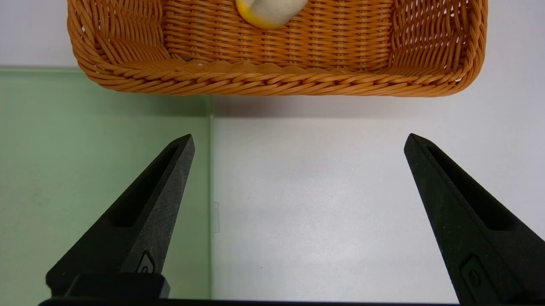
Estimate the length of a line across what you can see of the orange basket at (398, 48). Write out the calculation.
True size ≈ 28.9 cm
Edges: (73, 48), (484, 48)
Size in the image = 484 - 73 = 411 px
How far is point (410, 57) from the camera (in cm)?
25.1
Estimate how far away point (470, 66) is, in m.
0.199
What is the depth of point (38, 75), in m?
0.263
